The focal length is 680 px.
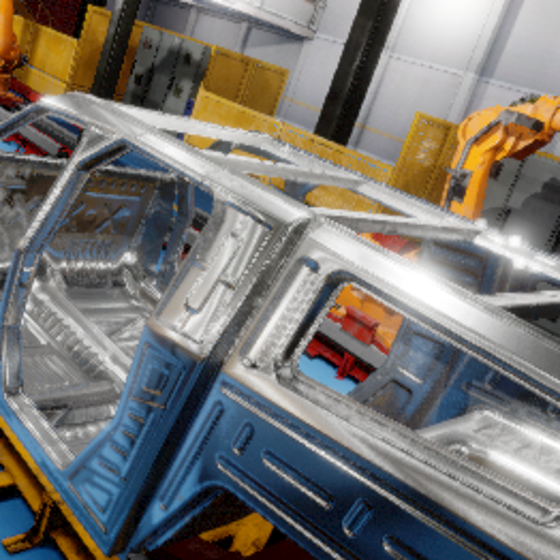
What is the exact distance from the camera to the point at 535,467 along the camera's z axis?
2.92m

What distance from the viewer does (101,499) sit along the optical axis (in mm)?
2385

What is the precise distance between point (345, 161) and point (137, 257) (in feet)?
16.5

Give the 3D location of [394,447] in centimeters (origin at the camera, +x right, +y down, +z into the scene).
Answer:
(26, 39, 171)

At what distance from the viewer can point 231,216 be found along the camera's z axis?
219 cm

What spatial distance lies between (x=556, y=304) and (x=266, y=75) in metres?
10.7

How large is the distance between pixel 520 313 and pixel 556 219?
25.0 ft

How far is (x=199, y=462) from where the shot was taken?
2091mm

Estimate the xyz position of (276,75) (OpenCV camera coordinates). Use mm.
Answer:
(-110, -3781, 12353)

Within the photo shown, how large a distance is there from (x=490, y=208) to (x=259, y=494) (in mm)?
8247

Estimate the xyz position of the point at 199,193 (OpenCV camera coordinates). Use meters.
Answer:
(-1.33, -1.41, 10.76)

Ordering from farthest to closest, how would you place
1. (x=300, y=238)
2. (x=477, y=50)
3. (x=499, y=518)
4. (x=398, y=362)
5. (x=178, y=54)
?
(x=477, y=50)
(x=178, y=54)
(x=398, y=362)
(x=300, y=238)
(x=499, y=518)

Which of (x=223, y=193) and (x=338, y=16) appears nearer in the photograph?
(x=223, y=193)

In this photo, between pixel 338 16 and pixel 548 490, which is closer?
pixel 548 490

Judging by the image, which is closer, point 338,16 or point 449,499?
point 449,499

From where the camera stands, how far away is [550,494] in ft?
9.28

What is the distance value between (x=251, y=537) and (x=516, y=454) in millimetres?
1243

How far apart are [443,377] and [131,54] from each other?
1292cm

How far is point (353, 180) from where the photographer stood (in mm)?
3401

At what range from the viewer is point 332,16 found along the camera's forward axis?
29.2 metres

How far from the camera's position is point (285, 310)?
1984 mm

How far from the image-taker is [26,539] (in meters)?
2.96

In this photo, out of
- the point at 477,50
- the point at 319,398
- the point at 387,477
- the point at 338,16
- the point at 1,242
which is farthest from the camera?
the point at 338,16
